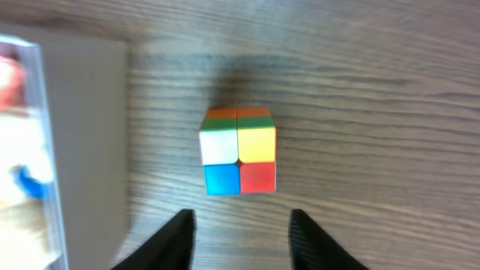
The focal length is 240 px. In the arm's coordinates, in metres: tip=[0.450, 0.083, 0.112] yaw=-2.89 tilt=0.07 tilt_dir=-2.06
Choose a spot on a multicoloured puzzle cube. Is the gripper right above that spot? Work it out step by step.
Multicoloured puzzle cube: pixel (237, 130)
Spot straight below the gripper: (233, 148)
Offset right in the picture: about 0.002 m
Offset up in the picture: about 0.013 m
Picture right, in the arm's axes = (cos(yaw), sin(yaw)) = (cos(-2.89), sin(-2.89)) = (-0.969, -0.249)
Picture up, in the arm's axes = (-sin(yaw), cos(yaw)) = (0.249, -0.969)
Move = offset right * picture right + offset up * picture up = 0.002 * (-0.969, -0.249) + 0.013 * (0.249, -0.969) = (0.001, -0.013) m
Target = tip + move = (0.450, 0.083) + (0.001, -0.013) = (0.451, 0.070) m
Distance to move = sqrt(0.001^2 + (-0.013)^2) = 0.013 m
Lined up (within 0.02 m)? 0.013 < 0.02, so yes
